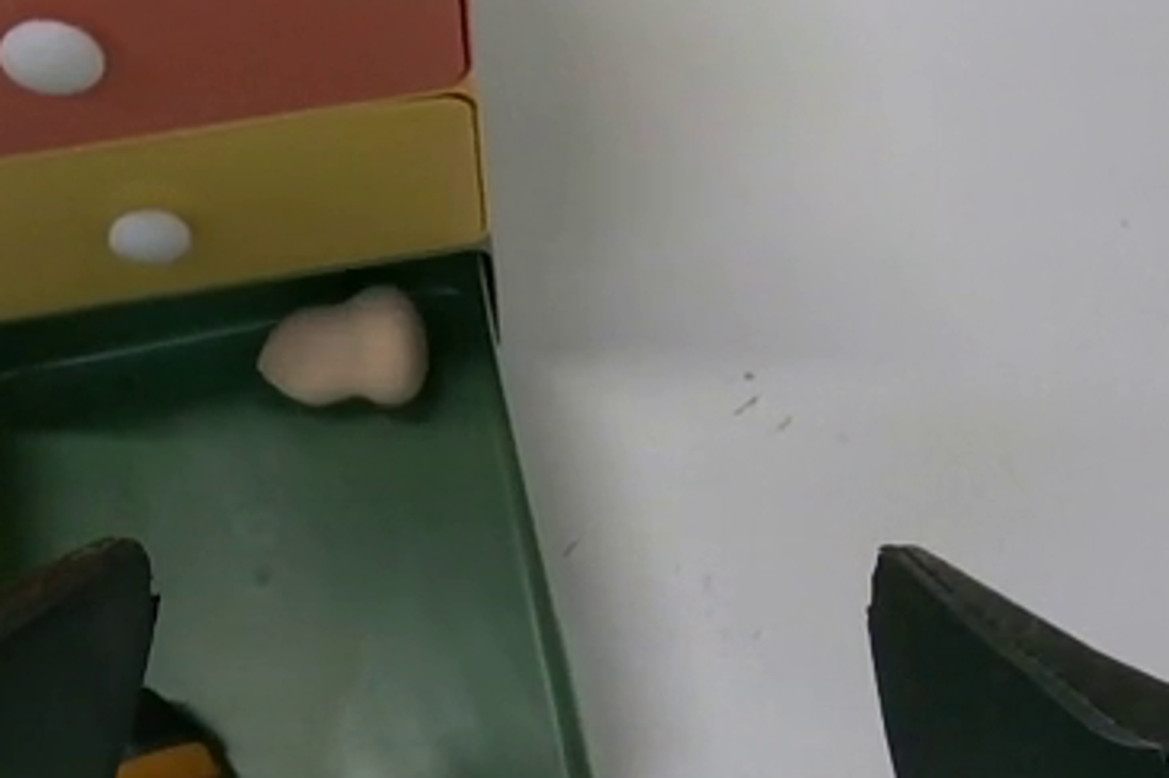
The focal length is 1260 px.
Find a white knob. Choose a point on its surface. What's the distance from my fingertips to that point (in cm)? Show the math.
Where the fingertips would meet: at (504, 575), depth ≈ 14.9 cm
White knob: at (52, 56), depth ≈ 27.2 cm
Ahead = object depth − fingertip depth = 27.2 − 14.9 = 12.3 cm
Right of the fingertips ≈ -10.3 cm
Down from the fingertips ≈ -9.7 cm
Straight-line distance = √(ahead² + right² + down²) = √(12.3² + (-10.3)² + (-9.7)²) = 18.7 cm
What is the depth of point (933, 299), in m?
0.46
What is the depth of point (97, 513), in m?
0.43
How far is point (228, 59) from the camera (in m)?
0.29
